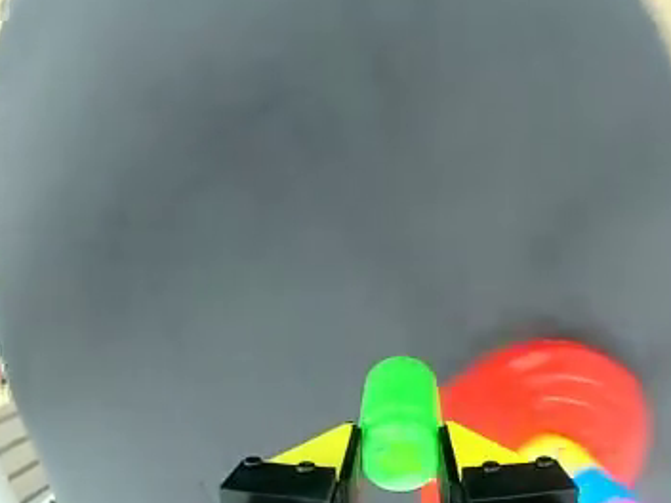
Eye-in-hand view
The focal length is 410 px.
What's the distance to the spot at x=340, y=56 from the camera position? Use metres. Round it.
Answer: Close to 0.27 m.
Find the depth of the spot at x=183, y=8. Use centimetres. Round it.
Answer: Roughly 29 cm from the viewpoint.
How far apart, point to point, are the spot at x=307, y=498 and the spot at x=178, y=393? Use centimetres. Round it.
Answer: Looks like 23 cm.
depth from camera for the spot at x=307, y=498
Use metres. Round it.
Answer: About 0.07 m.
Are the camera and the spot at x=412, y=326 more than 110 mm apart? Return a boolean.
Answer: True
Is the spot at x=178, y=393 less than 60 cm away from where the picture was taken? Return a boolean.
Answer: True
